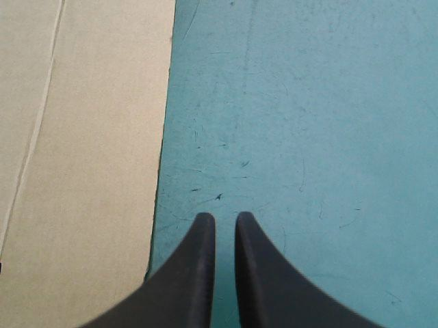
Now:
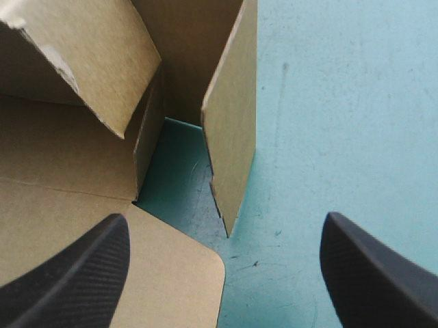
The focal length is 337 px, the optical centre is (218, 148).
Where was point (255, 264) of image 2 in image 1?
[218, 197]
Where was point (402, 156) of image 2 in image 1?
[384, 80]
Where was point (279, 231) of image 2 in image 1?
[246, 162]
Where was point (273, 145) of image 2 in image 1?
[242, 69]
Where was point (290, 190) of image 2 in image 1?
[260, 117]
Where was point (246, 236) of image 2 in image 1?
[209, 168]
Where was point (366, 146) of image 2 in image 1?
[346, 70]
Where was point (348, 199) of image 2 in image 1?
[324, 126]
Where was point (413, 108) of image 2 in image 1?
[399, 29]
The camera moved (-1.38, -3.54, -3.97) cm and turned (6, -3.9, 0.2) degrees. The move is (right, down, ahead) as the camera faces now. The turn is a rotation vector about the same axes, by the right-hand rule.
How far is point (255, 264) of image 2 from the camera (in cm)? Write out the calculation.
Match in image 1: (218, 197)
Lens distortion: small
Without the rotation = (218, 197) rotated by (-6, 3.9, -0.2) degrees = (241, 234)
Shift in y = 234 - 264 = -30 px
Pixels from centre = 234 - 148 = 86 px
Depth = (focal length · move down - pixels from centre · move ahead) / shift = (337 · (-3.54) - 86 · (-3.97)) / (-30) = (-1192.98 - (-341.42)) / (-30) = -851.56 / (-30) = 28.4 cm
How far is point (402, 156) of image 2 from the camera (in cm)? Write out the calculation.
Match in image 1: (384, 80)
Lens distortion: small
Without the rotation = (384, 80) rotated by (-6, 3.9, -0.2) degrees = (410, 114)
Shift in y = 114 - 156 = -42 px
Pixels from centre = 114 - 148 = -34 px
Depth = (focal length · move down - pixels from centre · move ahead) / shift = (337 · (-3.54) - (-34) · (-3.97)) / (-42) = (-1192.98 - 134.98) / (-42) = -1327.96 / (-42) = 31.6 cm
